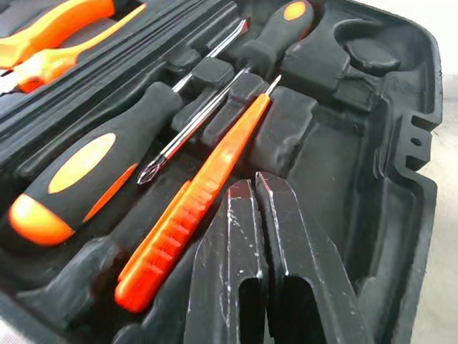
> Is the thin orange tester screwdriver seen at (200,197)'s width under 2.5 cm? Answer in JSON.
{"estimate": true}
